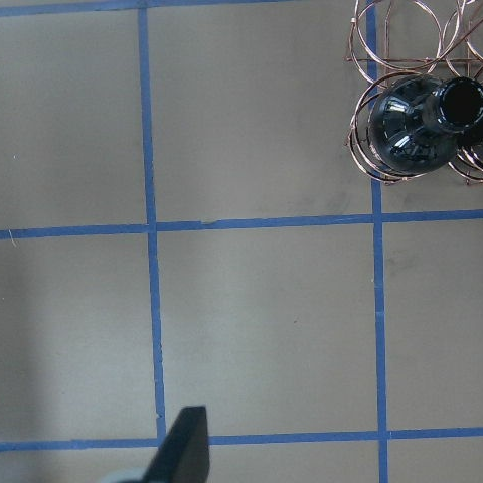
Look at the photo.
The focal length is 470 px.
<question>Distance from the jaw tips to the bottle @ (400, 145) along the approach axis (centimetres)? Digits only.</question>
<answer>18.7</answer>
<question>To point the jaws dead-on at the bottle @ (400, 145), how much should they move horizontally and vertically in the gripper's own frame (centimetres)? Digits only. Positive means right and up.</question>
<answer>(5.1, 10.6)</answer>
